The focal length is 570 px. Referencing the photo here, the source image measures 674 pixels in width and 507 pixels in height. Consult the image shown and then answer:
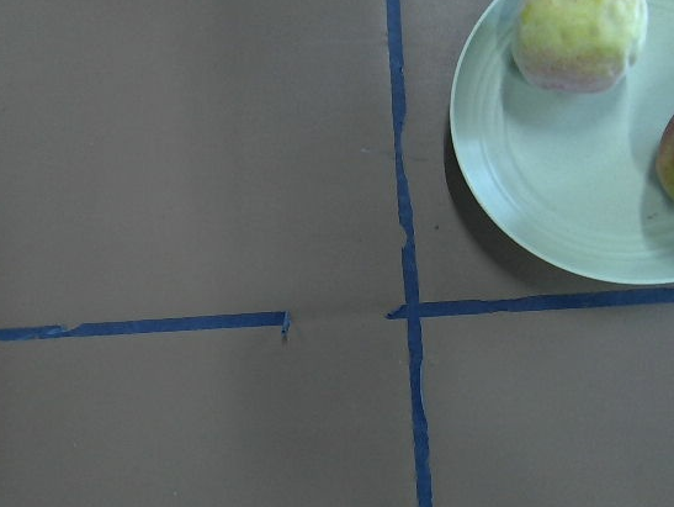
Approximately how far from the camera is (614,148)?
38.8cm

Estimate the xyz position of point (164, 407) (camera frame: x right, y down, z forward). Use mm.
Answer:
(-130, 116, 425)

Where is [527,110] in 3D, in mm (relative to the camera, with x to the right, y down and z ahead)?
(132, -99, 398)

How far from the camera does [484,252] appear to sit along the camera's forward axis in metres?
0.40

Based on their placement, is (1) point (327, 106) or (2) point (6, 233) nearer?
(1) point (327, 106)

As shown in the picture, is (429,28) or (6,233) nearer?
(429,28)

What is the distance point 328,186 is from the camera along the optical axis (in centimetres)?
42.2

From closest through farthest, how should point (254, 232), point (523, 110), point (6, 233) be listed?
point (523, 110) → point (254, 232) → point (6, 233)

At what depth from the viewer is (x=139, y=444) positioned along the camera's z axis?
0.42 metres

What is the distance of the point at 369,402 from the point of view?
0.40 metres

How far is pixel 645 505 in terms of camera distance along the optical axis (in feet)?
1.21

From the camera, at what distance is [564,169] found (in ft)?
1.28

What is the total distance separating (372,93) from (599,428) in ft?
0.92

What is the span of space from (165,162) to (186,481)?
24.3cm

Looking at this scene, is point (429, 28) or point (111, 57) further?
point (111, 57)

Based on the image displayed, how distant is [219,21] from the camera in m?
0.45

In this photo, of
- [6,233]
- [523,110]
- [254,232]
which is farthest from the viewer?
[6,233]

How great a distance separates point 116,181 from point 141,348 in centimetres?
13.3

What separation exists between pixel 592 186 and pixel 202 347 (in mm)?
298

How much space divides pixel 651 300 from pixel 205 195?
322 millimetres

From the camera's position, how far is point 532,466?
381 mm

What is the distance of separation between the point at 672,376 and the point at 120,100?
1.473ft

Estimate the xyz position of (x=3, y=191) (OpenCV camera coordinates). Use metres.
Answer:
(-0.277, -0.051, 0.465)
